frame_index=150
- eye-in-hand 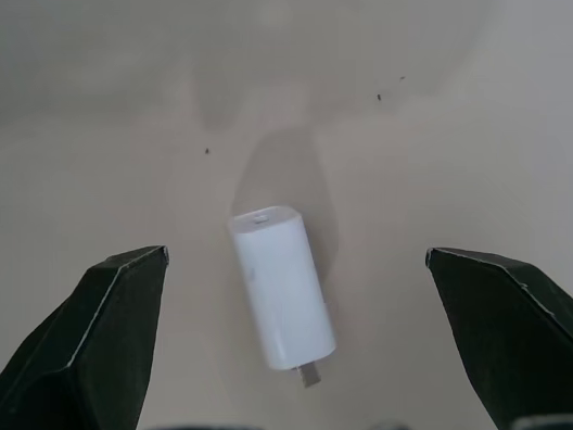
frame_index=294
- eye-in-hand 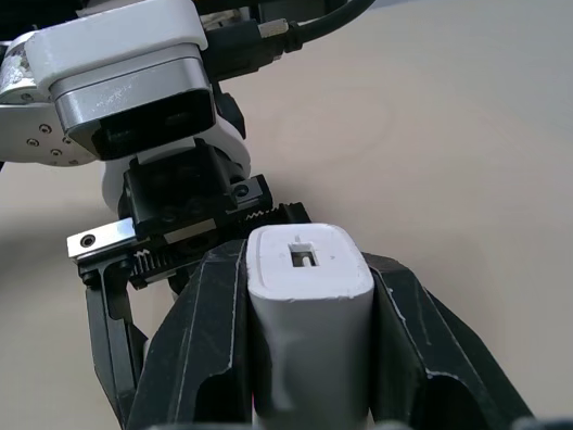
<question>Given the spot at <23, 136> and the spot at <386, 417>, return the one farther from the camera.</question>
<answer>The spot at <23, 136>.</answer>
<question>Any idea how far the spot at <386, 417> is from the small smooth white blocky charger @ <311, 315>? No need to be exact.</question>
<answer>Approx. 2 cm.</answer>
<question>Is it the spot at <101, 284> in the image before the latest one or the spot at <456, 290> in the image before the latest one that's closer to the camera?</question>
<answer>The spot at <101, 284> in the image before the latest one.</answer>
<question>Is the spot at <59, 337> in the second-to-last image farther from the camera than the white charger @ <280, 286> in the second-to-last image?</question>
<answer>No.</answer>
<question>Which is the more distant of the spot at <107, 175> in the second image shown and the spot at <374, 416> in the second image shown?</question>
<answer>The spot at <107, 175> in the second image shown.</answer>
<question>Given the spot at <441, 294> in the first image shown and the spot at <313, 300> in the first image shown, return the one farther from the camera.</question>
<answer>The spot at <313, 300> in the first image shown.</answer>
